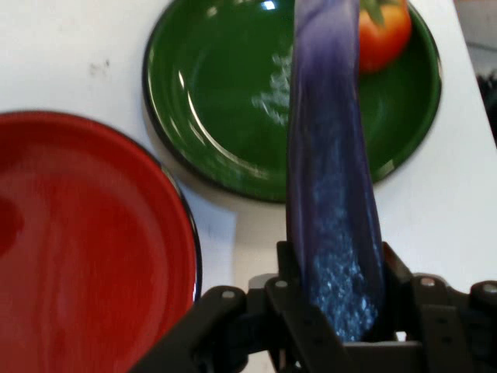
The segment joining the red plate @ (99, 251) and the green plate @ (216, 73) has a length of one hundred sixty-eight millimetres.
